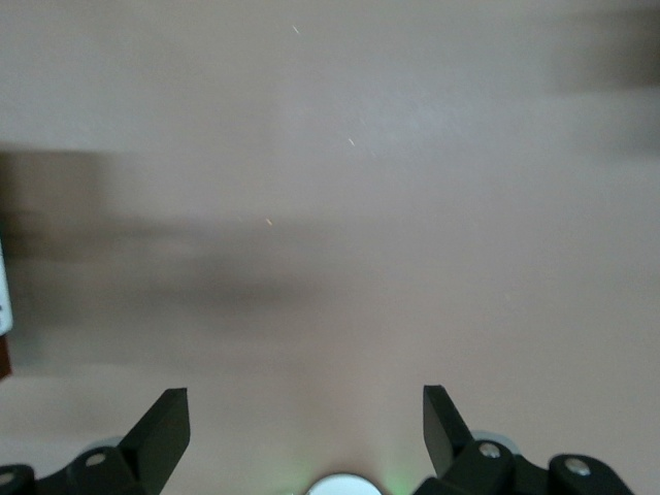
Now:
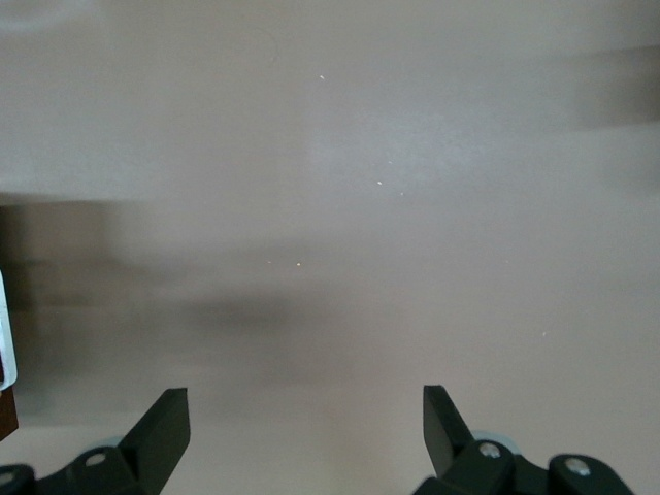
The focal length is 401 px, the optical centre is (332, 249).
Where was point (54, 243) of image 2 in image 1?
[39, 193]
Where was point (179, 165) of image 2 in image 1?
[160, 119]
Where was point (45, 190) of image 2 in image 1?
[30, 140]
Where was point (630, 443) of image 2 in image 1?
[584, 398]
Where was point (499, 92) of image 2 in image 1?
[474, 52]
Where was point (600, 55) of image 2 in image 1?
[577, 16]
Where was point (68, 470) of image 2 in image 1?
on the gripper
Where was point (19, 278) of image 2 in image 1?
[7, 226]
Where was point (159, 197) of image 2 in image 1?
[140, 150]
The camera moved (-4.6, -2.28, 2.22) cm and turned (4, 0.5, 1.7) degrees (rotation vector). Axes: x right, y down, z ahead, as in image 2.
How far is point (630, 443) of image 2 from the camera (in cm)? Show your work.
Match in image 1: (584, 398)
Lens distortion: small
Corrected for the turn = (584, 398) rotated by (-4, -0.5, -1.7) degrees = (591, 422)
Shift in x = 591 - 630 = -39 px
Pixels from centre = 591 - 332 = 259 px
Depth = (focal length * move right - pixels from centre * move ahead) / shift = (401 * (-4.6) - 259 * 2.22) / (-39) = (-1844.6 - 574.98) / (-39) = -2419.58 / (-39) = 62.0 cm
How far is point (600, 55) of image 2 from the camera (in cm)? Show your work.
Match in image 1: (577, 16)
Lens distortion: small
Corrected for the turn = (577, 16) rotated by (-4, -0.5, -1.7) degrees = (557, 46)
Shift in x = 557 - 600 = -43 px
Pixels from centre = 557 - 332 = 225 px
Depth = (focal length * move right - pixels from centre * move ahead) / shift = (401 * (-4.6) - 225 * 2.22) / (-43) = (-1844.6 - 499.5) / (-43) = -2344.1 / (-43) = 54.5 cm
